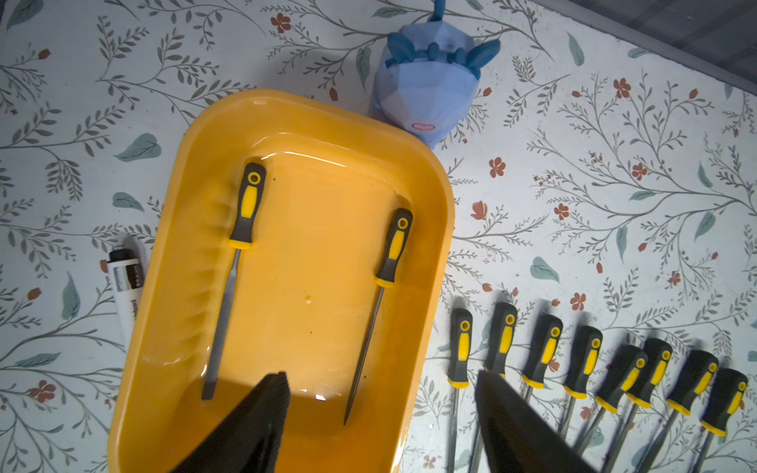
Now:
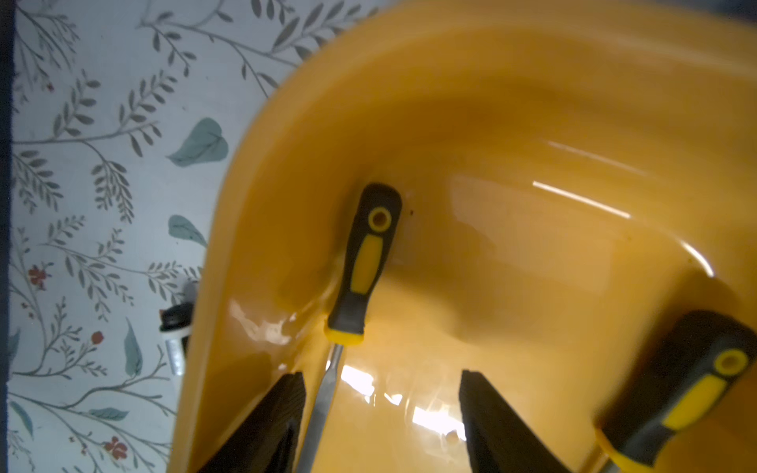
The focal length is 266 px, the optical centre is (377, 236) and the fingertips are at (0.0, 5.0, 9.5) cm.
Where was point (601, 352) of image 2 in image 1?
[370, 238]
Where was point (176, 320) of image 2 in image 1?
[121, 255]
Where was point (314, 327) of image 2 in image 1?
[221, 246]
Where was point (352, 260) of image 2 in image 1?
[241, 200]
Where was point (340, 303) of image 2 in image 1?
[236, 224]
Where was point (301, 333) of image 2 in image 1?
[213, 251]
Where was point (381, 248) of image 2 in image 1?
[256, 193]
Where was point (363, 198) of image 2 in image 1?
[245, 168]
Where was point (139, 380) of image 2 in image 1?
[74, 321]
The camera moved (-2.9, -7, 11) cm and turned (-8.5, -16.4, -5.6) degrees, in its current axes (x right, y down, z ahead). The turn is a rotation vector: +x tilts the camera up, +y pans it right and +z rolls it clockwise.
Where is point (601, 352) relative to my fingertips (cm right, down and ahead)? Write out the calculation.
Match in image 1: (370, 238)
Lens distortion: small
With the camera's turn undone = (370, 238) rotated by (8.5, 16.4, 5.6) degrees = (450, 201)
Shift in x = 450 - 601 = -151 px
Pixels from centre = 450 - 377 = 73 px
Depth = (focal length * move right - pixels from centre * move ahead) / shift = (266 * (-2.9) - 73 * 11) / (-151) = (-771.4 - 803) / (-151) = -1574.4 / (-151) = 10.4 cm
Right of the camera ~ 8.8 cm
Down from the camera ~ 4.3 cm
Offset = (right, down, depth) - fingertips = (8.8, 4.3, 10.4) - (0.0, 5.0, 9.5) = (8.8, -0.7, 0.9) cm
Is that point where the fingertips would close? no
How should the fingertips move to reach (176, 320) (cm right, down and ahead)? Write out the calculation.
Match in image 1: (121, 255)
Lens distortion: small
With the camera's turn undone = (121, 255) rotated by (8.5, 16.4, 5.6) degrees = (239, 198)
Shift in y = 198 - 320 = -122 px
Pixels from centre = 198 - 236 = -38 px
Depth = (focal length * move down - pixels from centre * move ahead) / shift = (266 * (-7) - (-38) * 11) / (-122) = (-1862 - (-418)) / (-122) = -1444 / (-122) = 11.8 cm
Right of the camera ~ -9.0 cm
Down from the camera ~ 3.5 cm
Offset = (right, down, depth) - fingertips = (-9.0, 3.5, 11.8) - (0.0, 5.0, 9.5) = (-9.0, -1.5, 2.3) cm
Is that point where the fingertips would close? no
